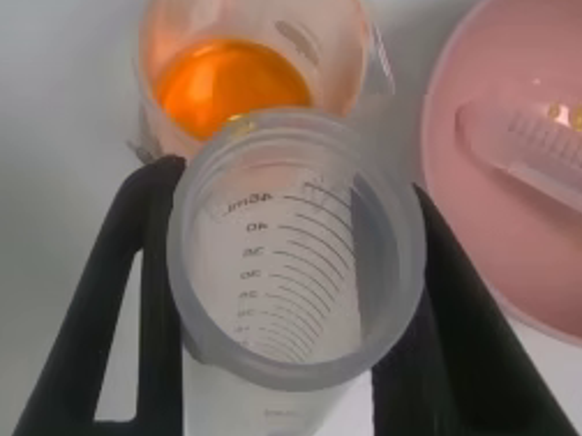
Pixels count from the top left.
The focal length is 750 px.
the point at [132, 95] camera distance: 33.7cm.
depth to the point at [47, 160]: 32.6cm.
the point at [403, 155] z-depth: 35.1cm.
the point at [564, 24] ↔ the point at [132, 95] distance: 18.7cm.
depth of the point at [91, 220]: 32.5cm.
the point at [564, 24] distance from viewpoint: 32.7cm.
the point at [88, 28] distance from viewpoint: 33.8cm.
